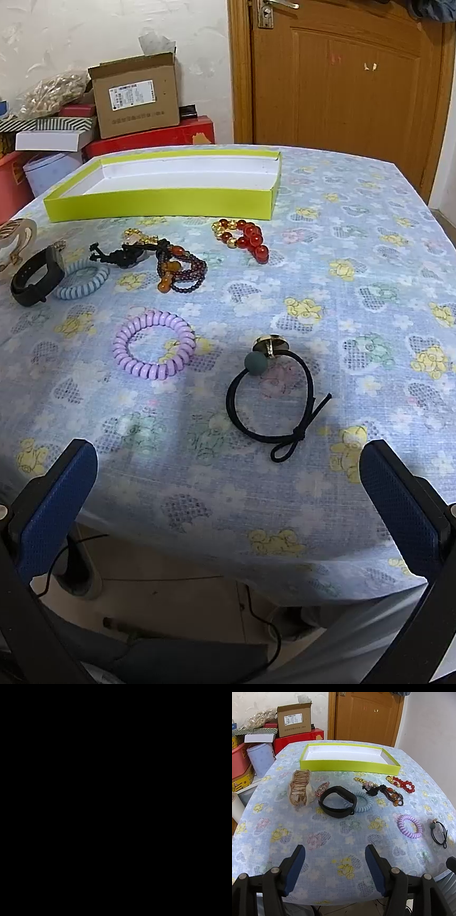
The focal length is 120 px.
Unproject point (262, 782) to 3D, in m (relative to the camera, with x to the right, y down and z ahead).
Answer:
(-0.205, -0.060, 0.248)

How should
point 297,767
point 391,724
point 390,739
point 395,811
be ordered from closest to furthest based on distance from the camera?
point 395,811 < point 297,767 < point 391,724 < point 390,739

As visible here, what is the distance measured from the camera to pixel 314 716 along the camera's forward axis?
2.622ft

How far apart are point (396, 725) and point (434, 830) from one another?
4.830 feet

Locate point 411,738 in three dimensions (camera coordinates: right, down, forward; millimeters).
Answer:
(847, -834, 1133)

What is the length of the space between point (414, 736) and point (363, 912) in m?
1.71

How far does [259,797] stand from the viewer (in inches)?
8.39

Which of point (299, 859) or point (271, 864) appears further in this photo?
point (271, 864)

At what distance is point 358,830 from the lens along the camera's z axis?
0.598ft

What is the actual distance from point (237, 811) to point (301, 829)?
2.553ft

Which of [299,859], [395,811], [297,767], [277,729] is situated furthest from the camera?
[277,729]

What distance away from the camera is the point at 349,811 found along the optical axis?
0.19m

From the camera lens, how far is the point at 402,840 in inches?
6.87

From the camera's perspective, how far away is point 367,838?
0.565ft

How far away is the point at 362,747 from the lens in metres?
0.40

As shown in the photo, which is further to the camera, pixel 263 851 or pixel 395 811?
pixel 395 811

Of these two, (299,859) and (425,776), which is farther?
(425,776)

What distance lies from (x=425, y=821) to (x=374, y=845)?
0.14m

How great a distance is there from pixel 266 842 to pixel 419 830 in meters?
0.27

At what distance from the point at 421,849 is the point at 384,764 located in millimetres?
225

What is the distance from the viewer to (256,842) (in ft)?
0.47

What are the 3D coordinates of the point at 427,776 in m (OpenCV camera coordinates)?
(0.335, -0.117, 0.379)

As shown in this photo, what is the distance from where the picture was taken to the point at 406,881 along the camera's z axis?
57mm
